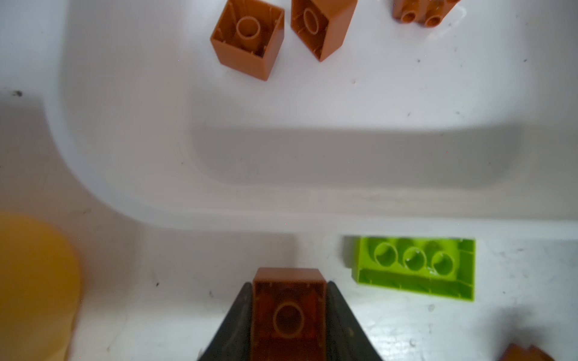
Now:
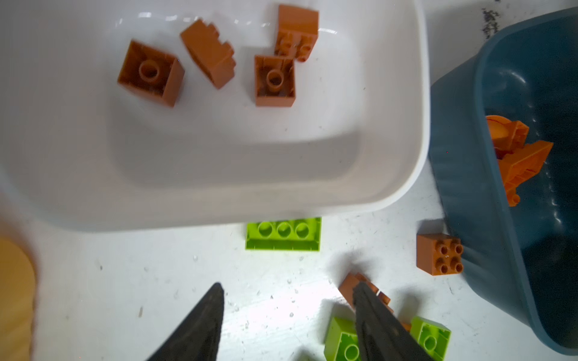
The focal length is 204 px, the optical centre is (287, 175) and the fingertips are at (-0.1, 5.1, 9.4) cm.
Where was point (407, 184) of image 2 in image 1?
out of view
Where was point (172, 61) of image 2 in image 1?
[278, 16]
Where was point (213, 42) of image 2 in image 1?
out of view
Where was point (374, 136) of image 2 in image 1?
[542, 131]
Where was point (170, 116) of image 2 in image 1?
[261, 93]
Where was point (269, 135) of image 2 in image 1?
[386, 121]
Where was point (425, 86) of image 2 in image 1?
out of view
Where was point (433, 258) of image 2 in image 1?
out of view
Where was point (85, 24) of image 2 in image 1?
out of view
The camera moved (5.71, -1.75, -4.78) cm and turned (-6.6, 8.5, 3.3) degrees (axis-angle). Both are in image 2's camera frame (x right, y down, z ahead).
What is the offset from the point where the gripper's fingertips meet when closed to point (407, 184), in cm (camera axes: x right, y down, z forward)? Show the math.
Match in image 1: out of view, so can't triangulate
Depth ≈ 13.2 cm
Right of the camera = (x − centre x) × depth / focal length = (407 − 287) × 13.2 / 204 = 7.8 cm
Down from the camera = (y − centre y) × depth / focal length = (184 − 175) × 13.2 / 204 = 0.6 cm
From the fingertips = (right, down, depth) − fingertips = (7.8, 0.6, 13.2) − (-0.1, 5.1, 9.4) = (7.9, -4.5, 3.8) cm
Between the fingers? no
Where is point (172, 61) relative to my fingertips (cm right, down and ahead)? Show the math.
Match in image 1: (278, 16)
Lens distortion: small
With the camera's turn undone = (278, 16) rotated by (6.6, -8.5, -3.3) degrees = (233, -28)
Parallax in y = -28 − 61 = -89 px
Pixels from centre = -28 − 175 = -203 px
Depth = (focal length × move down − pixels from centre × move ahead) / parallax = (204 × (-1.75) − (-203) × (-4.78)) / (-89) = (-357 − 970.34) / (-89) = -1327.34 / (-89) = 14.9 cm
Right of the camera ≈ -8.4 cm
Down from the camera ≈ -7.8 cm
From the fingertips = (right, down, depth) − fingertips = (-8.4, -7.8, 14.9) − (-0.1, 5.1, 9.4) = (-8.3, -12.9, 5.5) cm
Between the fingers? no
